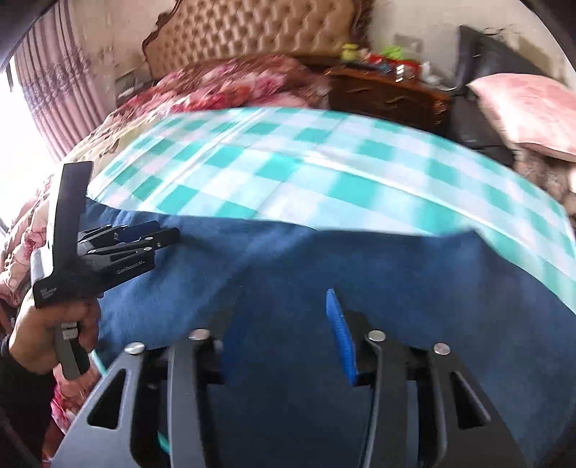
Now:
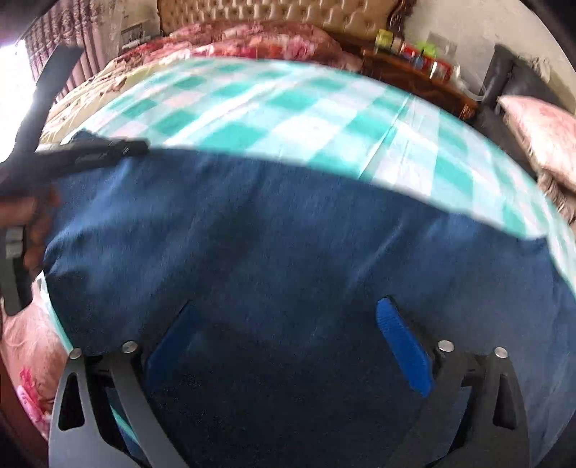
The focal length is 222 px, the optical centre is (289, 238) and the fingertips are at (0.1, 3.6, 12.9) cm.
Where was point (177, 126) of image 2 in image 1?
[148, 192]
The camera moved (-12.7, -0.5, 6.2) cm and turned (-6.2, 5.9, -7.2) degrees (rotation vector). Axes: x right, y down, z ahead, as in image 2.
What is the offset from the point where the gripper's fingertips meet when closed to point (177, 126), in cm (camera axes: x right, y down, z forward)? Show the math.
Match in image 1: (148, 192)
Lens distortion: too large to triangulate
Depth by eye ≈ 23.6 cm
Right of the camera ≈ -14.7 cm
Down from the camera ≈ -14.6 cm
From the fingertips = (right, down, depth) - fingertips = (-14.7, -14.6, 23.6) - (0.1, 3.6, 12.9) = (-14.8, -18.2, 10.7) cm
Between the fingers? no
